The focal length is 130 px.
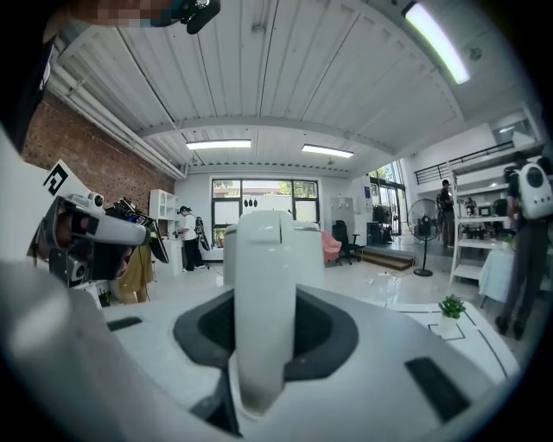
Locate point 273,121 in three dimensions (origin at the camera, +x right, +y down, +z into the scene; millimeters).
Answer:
(62, -1692, 1898)

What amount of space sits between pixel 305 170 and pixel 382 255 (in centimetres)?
327.9

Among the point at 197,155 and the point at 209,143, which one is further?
the point at 197,155

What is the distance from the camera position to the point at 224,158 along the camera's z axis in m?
3.269

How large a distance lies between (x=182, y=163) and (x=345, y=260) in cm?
535.5

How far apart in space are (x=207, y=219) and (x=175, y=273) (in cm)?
178.1

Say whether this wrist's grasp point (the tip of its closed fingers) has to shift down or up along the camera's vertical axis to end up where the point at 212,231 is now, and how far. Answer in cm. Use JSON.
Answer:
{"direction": "down", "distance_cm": 28.4}

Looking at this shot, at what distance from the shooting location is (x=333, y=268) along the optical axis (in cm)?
273.2

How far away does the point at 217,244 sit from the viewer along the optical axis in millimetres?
3939

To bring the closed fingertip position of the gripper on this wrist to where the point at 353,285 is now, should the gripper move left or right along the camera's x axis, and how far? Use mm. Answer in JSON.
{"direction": "right", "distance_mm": 1405}

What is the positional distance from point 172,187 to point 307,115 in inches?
155.02

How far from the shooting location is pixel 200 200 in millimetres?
3657

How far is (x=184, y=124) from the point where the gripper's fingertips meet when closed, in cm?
273.1

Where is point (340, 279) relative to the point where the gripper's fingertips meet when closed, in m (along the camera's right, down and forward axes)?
(1.325, 1.031, 2.027)

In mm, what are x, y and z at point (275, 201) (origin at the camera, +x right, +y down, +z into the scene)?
(172, -629, 4178)

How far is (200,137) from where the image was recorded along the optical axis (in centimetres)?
226.3

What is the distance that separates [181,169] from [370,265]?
5.676m

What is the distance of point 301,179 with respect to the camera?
166.26 inches

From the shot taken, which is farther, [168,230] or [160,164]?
[168,230]

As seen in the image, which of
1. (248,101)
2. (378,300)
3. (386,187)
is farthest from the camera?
(386,187)

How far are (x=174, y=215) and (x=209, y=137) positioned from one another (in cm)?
222.2

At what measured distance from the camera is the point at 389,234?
3.681 meters

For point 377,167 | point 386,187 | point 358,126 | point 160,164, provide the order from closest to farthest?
point 358,126
point 160,164
point 377,167
point 386,187

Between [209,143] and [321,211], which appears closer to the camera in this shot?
[209,143]

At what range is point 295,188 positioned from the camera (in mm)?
4255

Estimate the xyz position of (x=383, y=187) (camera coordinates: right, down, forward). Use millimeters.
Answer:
(4350, -1279, 4011)

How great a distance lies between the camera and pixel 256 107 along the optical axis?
166.1 centimetres
